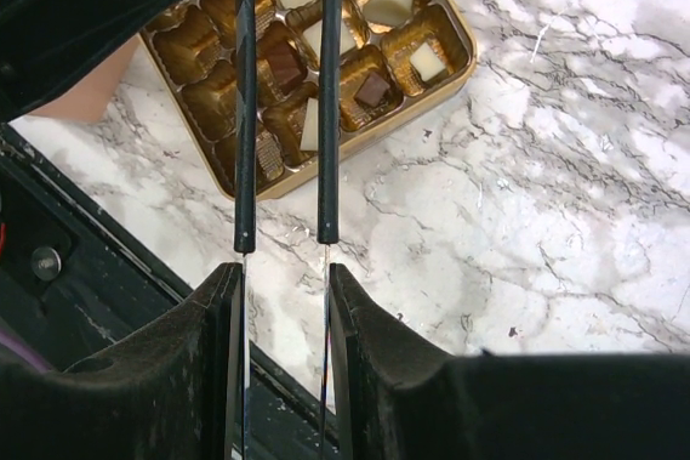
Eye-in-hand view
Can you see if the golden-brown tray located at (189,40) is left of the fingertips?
yes
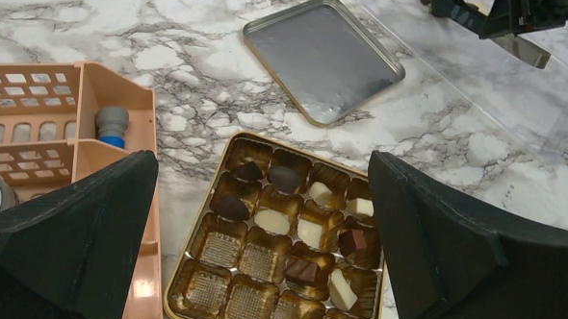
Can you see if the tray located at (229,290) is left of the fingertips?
yes
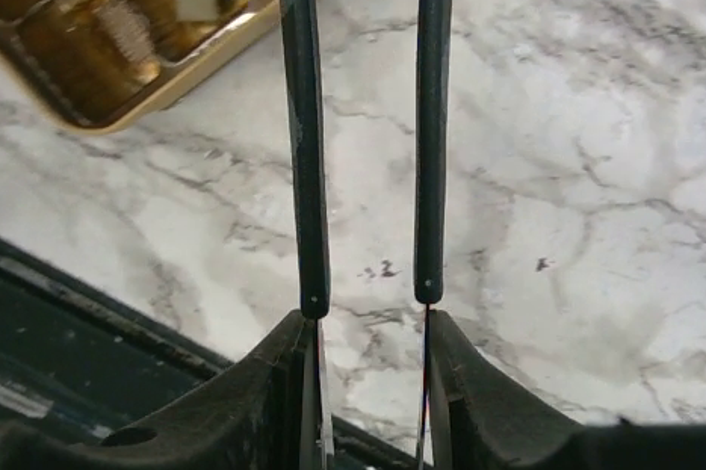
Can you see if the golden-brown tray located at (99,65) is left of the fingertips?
yes
